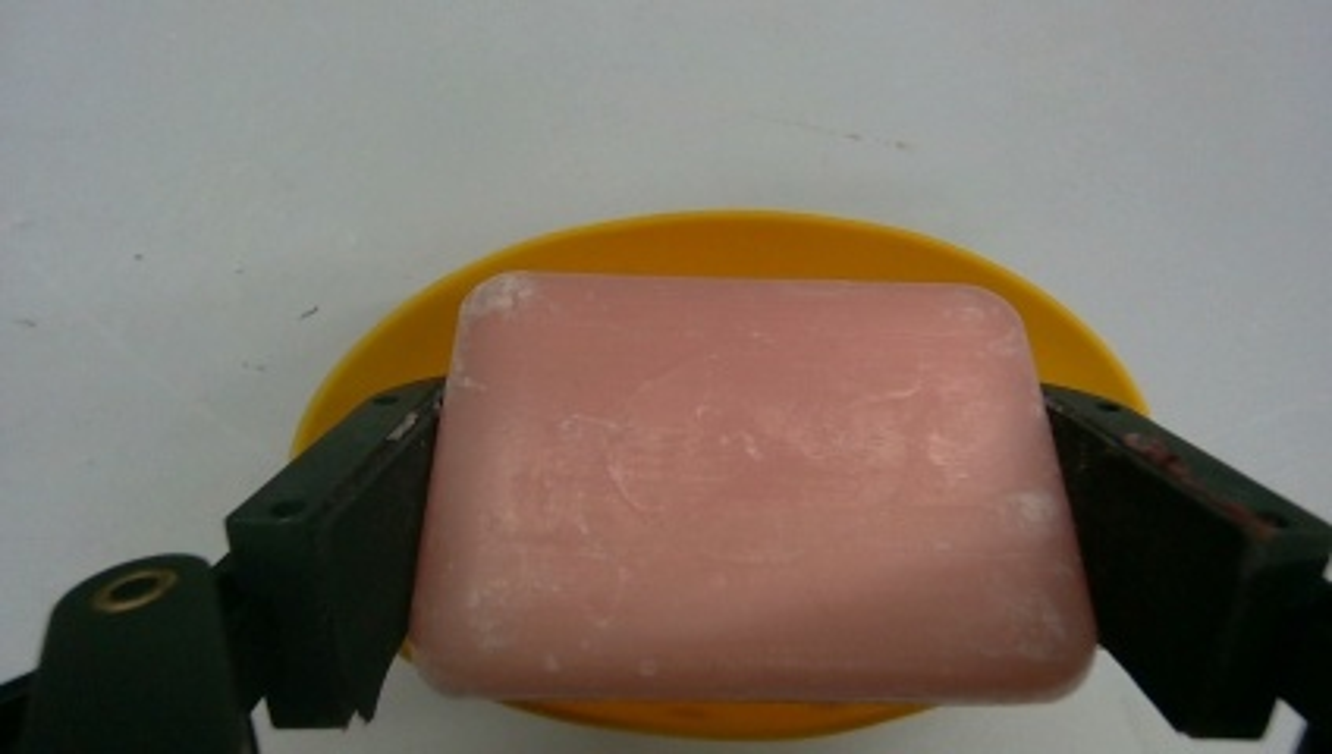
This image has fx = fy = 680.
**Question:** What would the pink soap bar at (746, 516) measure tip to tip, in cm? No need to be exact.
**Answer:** 7

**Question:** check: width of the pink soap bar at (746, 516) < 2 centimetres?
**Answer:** No

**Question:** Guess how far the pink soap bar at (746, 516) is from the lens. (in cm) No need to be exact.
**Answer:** 7

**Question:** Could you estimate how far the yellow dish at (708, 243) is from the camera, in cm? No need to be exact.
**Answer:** 11

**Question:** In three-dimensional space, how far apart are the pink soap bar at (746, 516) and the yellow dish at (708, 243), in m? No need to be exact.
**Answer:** 0.06

